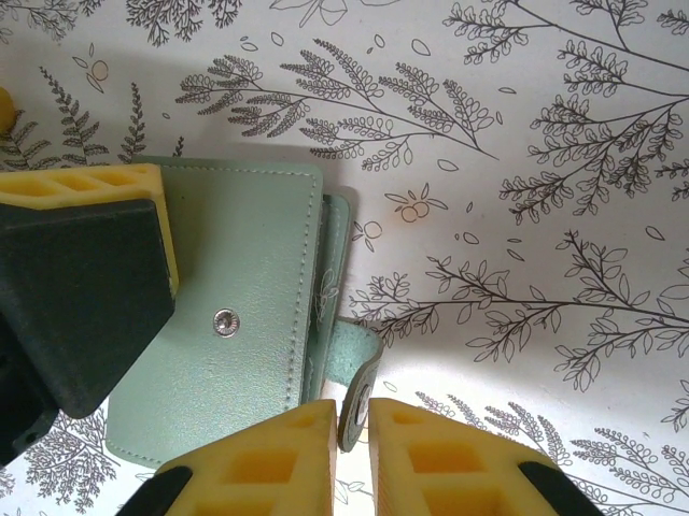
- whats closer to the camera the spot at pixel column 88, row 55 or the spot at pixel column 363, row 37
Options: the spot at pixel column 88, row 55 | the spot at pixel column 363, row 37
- the spot at pixel column 363, row 37
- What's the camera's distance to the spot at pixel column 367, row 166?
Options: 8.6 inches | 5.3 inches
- 5.3 inches
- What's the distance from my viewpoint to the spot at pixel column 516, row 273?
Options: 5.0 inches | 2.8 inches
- 5.0 inches
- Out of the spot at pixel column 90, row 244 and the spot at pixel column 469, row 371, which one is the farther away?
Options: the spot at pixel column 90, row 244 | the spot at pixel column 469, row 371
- the spot at pixel column 469, row 371
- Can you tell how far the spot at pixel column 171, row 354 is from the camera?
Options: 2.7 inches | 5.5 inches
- 5.5 inches
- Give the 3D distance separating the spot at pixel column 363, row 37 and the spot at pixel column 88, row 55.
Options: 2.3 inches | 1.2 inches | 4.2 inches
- 4.2 inches
